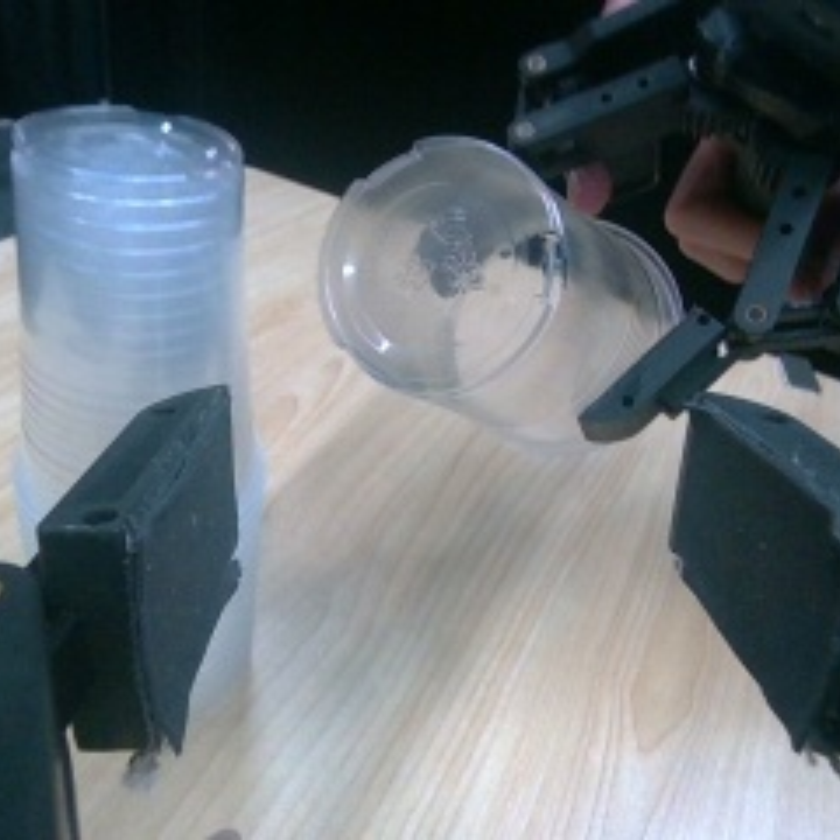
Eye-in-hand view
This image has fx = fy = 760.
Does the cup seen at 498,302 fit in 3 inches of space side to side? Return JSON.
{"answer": true}

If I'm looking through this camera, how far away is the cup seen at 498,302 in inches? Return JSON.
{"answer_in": 5.5}

